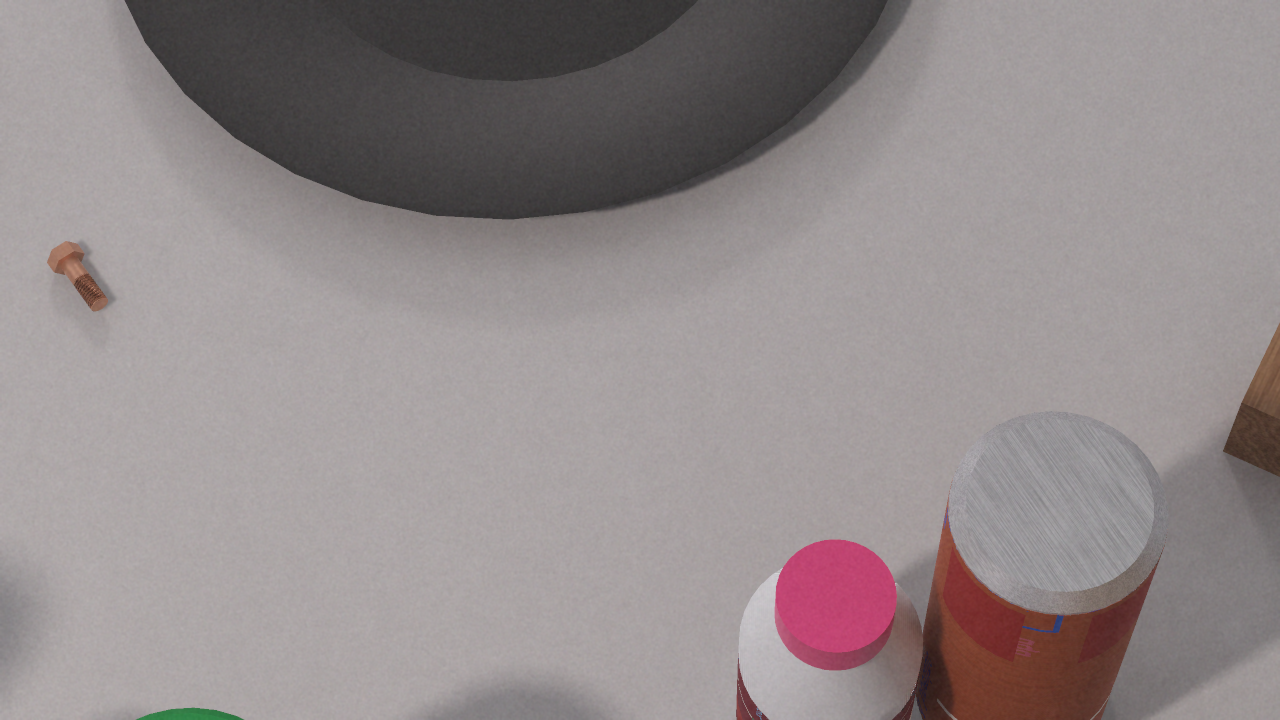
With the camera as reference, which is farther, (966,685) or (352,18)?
(352,18)

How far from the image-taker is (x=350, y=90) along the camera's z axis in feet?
3.028

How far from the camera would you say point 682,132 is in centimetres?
91.1

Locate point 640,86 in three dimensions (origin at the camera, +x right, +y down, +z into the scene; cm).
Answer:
(0.0, -8.4, 92.3)

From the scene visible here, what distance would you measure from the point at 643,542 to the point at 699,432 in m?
0.038

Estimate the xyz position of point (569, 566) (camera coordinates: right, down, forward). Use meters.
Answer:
(-0.020, 0.059, 0.865)

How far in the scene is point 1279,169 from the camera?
917 mm

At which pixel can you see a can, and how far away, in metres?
[1040, 571], 0.718 metres

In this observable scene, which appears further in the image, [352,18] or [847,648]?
[352,18]

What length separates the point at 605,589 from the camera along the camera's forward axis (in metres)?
0.861

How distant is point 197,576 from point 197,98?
0.494 ft

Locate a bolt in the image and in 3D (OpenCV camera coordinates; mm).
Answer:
[77,273], at (-168, -26, 900)

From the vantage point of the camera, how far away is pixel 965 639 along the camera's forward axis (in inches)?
29.85

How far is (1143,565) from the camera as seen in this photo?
2.362ft

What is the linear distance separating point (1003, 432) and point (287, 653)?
233 mm

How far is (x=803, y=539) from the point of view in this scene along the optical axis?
86.7cm

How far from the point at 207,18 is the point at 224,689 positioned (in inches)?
8.47

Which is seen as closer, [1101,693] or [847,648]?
[847,648]

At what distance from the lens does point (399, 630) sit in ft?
2.812
